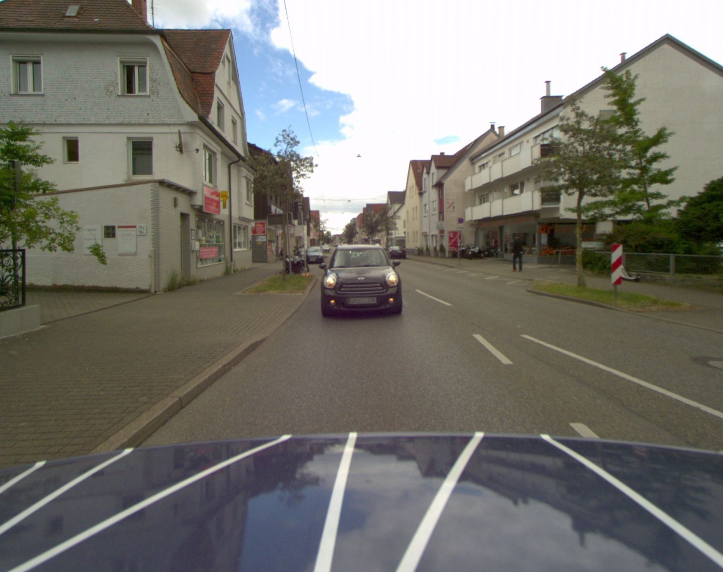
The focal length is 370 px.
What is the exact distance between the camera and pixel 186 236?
532 inches

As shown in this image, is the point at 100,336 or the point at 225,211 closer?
the point at 100,336

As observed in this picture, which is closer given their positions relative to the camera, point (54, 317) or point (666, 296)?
point (54, 317)

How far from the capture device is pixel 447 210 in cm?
3508

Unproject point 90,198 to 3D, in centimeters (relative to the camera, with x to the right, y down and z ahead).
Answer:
(-829, -268, 1101)

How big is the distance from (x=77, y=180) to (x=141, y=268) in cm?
489

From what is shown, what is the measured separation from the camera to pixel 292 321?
8.42 meters

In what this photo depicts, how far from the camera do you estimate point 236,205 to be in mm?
20071

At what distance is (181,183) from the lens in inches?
525

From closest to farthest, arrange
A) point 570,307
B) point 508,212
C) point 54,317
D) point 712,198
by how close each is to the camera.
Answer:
1. point 54,317
2. point 570,307
3. point 712,198
4. point 508,212

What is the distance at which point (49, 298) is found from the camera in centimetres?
1101

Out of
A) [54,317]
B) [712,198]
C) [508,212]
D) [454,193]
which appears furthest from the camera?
[454,193]

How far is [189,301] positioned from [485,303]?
835 centimetres

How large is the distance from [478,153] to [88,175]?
3082 centimetres

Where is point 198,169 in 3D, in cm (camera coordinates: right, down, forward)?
(-618, -437, 1356)

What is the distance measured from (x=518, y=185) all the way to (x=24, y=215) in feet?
94.7

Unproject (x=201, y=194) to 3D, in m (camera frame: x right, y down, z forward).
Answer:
(-6.17, -3.54, 13.99)

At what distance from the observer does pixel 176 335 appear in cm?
703

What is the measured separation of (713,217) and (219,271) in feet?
58.0

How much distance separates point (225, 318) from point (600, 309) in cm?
896

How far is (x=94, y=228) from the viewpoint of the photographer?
36.5 ft

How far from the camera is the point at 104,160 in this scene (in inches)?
512
